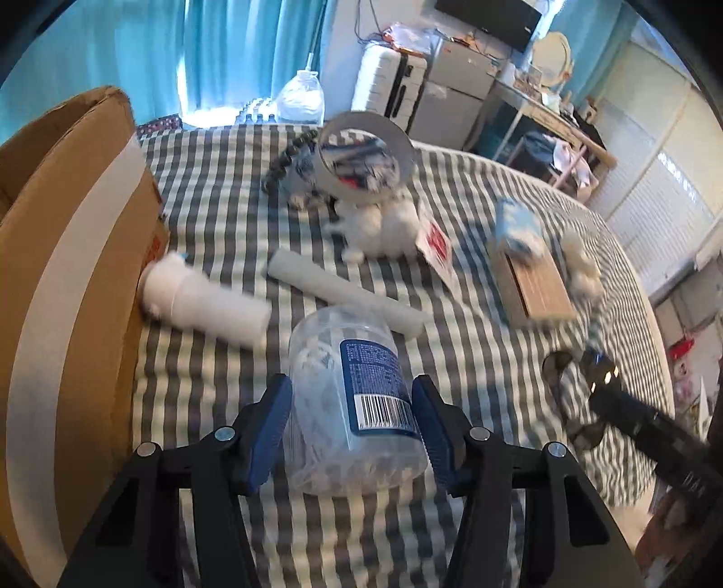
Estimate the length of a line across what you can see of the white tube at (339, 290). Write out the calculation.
Actual size ≈ 12.9 cm
Edges: (271, 259), (423, 329)
Apparent size = √((423 − 271)² + (329 − 259)²) = 167 px
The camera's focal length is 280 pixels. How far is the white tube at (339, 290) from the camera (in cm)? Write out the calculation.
Distance from the camera = focal length × actual size / apparent size = 280 × 12.9 / 167 = 21.6 cm
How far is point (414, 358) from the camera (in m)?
0.198
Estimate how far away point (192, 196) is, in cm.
22.1
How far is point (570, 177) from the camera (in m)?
1.071
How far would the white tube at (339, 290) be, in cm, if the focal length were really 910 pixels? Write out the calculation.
Distance from the camera = focal length × actual size / apparent size = 910 × 12.9 / 167 = 70.3 cm
